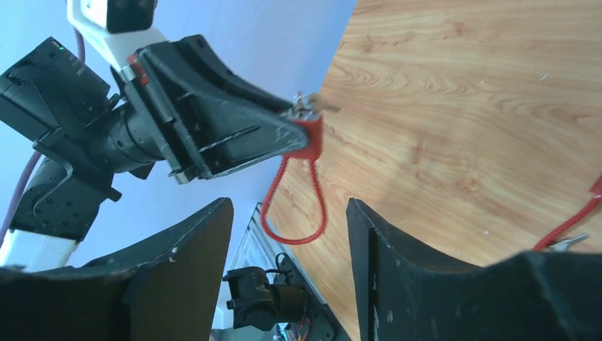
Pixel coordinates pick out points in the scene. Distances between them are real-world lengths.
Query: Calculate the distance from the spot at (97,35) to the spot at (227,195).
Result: I'd say 585 millimeters.
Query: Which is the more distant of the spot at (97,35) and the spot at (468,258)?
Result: Farther: the spot at (468,258)
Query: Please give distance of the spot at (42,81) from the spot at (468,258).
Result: ~431 millimeters
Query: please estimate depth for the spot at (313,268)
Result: About 555 millimeters.
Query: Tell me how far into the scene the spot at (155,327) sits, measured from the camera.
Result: Somewhere near 72 millimeters.
